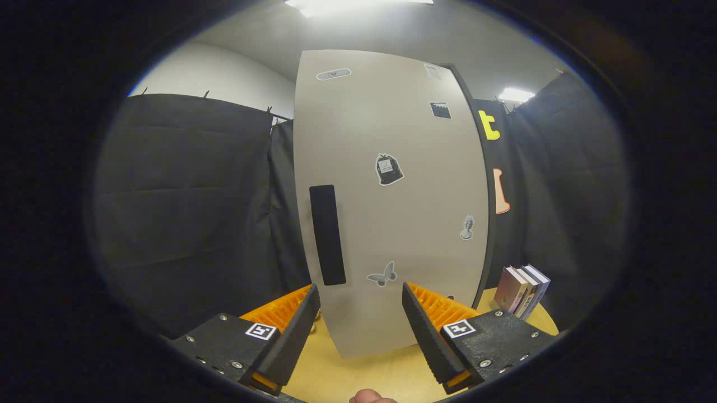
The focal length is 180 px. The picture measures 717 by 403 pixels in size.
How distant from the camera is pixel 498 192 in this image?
865mm

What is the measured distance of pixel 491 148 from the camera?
2.890 feet

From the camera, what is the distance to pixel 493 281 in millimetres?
839

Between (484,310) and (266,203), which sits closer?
(484,310)

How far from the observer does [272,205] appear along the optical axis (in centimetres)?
108.5

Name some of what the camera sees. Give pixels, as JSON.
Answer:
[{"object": "cabinet", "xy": [392, 190]}, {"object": "long black handle", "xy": [327, 235]}, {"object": "butterfly", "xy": [383, 277]}]

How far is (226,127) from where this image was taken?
764 millimetres

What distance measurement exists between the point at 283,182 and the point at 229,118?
626 mm

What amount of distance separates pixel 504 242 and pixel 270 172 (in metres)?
1.585

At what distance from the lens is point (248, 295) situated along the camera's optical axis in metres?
0.815

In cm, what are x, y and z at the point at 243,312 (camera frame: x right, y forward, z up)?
(-70.9, 74.2, -70.1)

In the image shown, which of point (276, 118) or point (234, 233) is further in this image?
point (276, 118)

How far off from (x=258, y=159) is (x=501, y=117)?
1.710 m

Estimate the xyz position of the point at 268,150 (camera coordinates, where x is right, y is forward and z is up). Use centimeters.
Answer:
(-67.6, 112.2, 47.7)

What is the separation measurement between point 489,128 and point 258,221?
1627 mm

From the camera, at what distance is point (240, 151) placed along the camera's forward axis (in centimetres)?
89.3

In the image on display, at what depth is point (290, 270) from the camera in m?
1.049

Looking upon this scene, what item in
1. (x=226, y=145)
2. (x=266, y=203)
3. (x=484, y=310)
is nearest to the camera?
(x=484, y=310)
